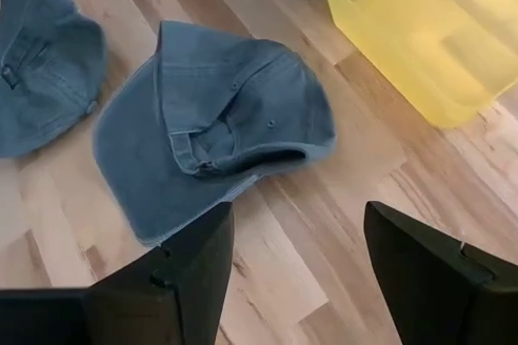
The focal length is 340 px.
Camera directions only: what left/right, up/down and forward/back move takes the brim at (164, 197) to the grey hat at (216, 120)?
Right 4.6 cm, up 7.5 cm, forward 1.9 cm.
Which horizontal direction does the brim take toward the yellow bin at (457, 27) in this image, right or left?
Right.
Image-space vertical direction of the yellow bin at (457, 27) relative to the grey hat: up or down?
Up.
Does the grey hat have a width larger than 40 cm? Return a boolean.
False
